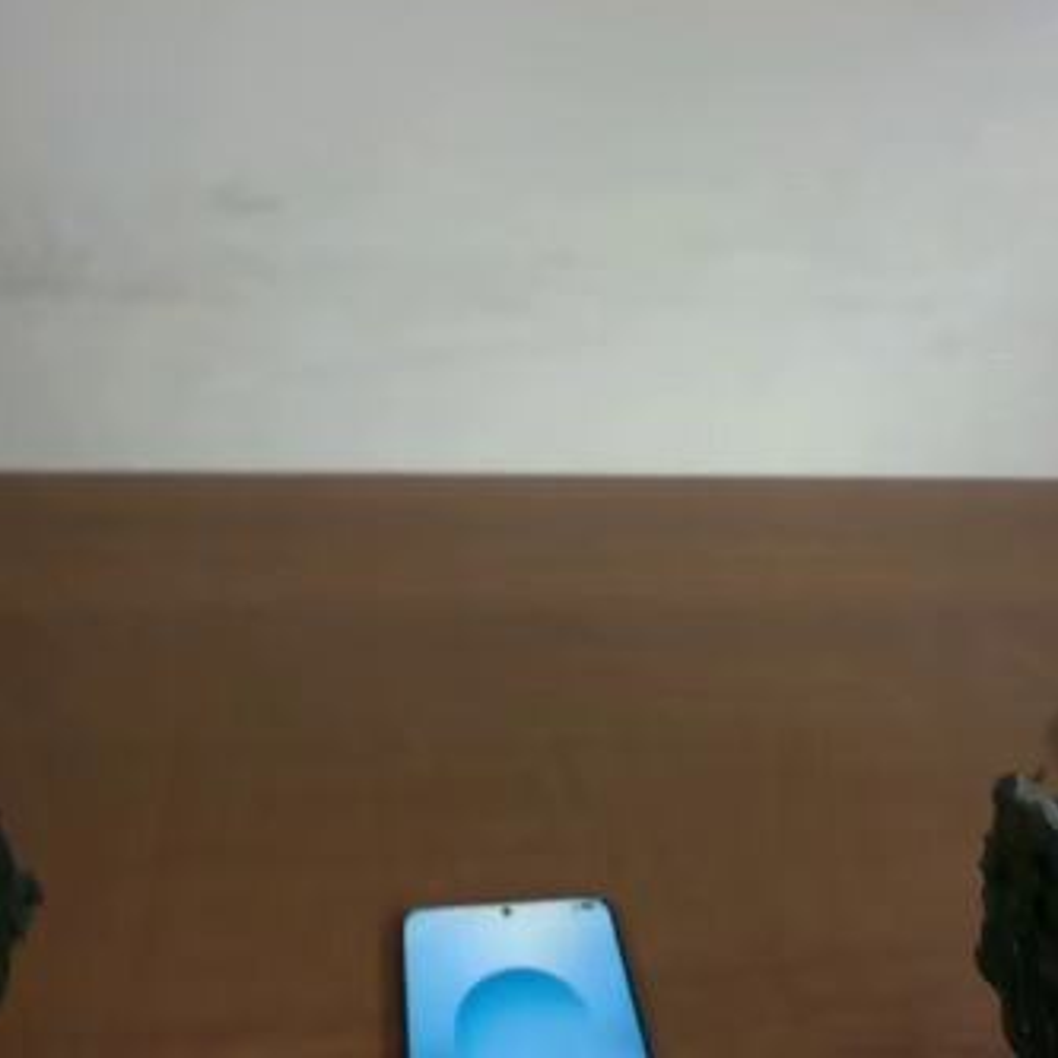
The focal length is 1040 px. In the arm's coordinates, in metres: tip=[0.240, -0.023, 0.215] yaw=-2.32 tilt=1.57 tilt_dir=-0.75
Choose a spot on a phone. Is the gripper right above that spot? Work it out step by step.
Phone: at (516, 964)
Spot straight below the gripper: below the picture
Error right in the picture ≈ 0.020 m
Error up in the picture ≈ 0.168 m
Picture right, in the arm's axes = (cos(yaw), sin(yaw)) = (cos(-2.32), sin(-2.32)) = (-0.681, -0.732)
Picture up, in the arm's axes = (-sin(yaw), cos(yaw)) = (0.732, -0.681)
Move = error right × picture right + error up × picture up = 0.020 × (-0.681, -0.732) + 0.168 × (0.732, -0.681) = (0.109, -0.129) m
Target = tip + move = (0.240, -0.023) + (0.109, -0.129) = (0.349, -0.152) m
Distance to move = √(0.109² + (-0.129)²) = 0.169 m
Lined up (within 0.02 m)? 0.169 ≥ 0.02, so no
